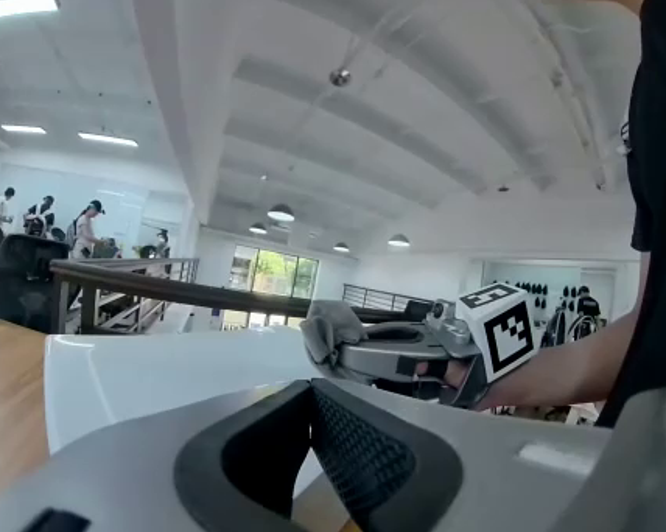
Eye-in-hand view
Ranking the spot at (366, 232) and the spot at (470, 98) by depth, the farther comes out as the spot at (366, 232).
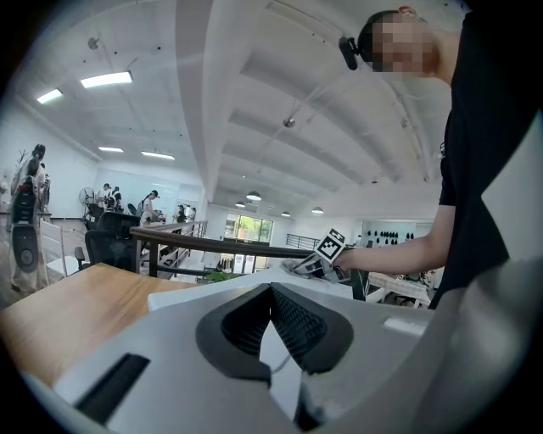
Ranking the spot at (308, 114) and the spot at (264, 180) by depth, the farther comes out as the spot at (264, 180).
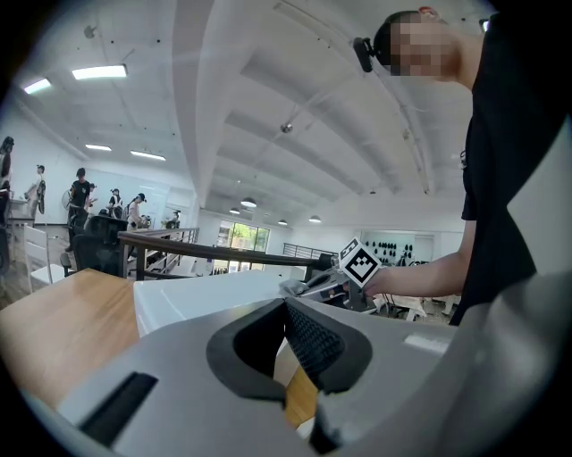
Ranking the spot at (206, 212) and the spot at (276, 116) by depth, the farther comes out as the spot at (206, 212).
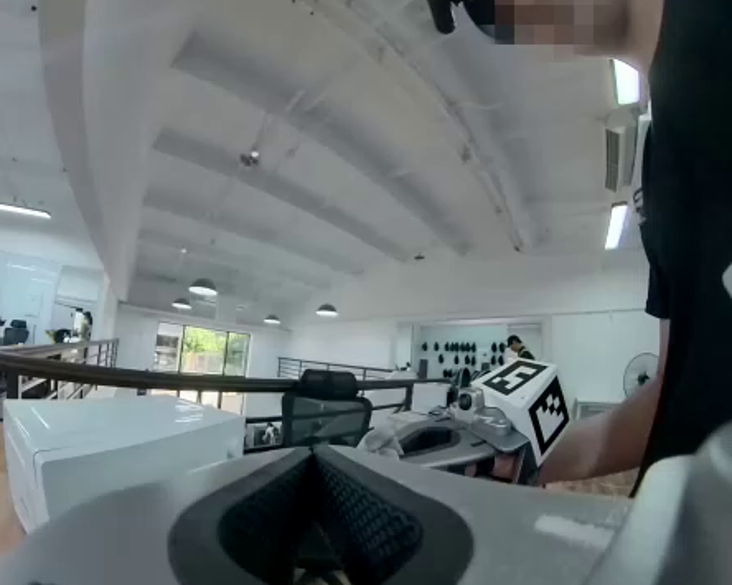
Ranking the spot at (370, 101) and the spot at (330, 361) by depth, the farther comes out as the spot at (330, 361).
